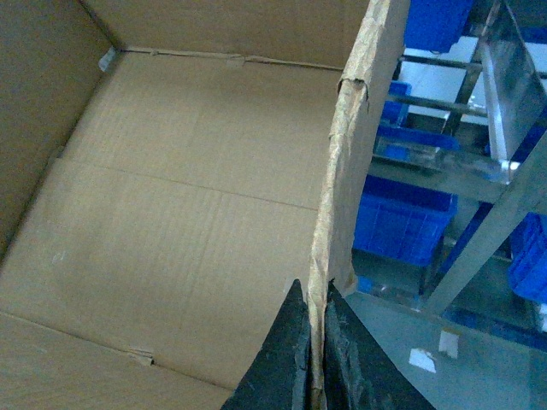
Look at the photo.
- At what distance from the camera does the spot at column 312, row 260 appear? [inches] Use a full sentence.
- From where the picture was taken, the spot at column 312, row 260 is about 3.6 inches away.
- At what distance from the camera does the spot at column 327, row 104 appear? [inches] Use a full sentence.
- From where the picture was taken, the spot at column 327, row 104 is about 12.5 inches away.
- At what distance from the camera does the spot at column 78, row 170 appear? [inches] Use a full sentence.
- From where the picture was taken, the spot at column 78, row 170 is about 13.1 inches away.
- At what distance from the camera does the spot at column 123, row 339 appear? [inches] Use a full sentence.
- From where the picture was taken, the spot at column 123, row 339 is about 10.6 inches away.
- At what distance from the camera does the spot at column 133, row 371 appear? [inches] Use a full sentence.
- From where the picture was taken, the spot at column 133, row 371 is about 9.2 inches away.
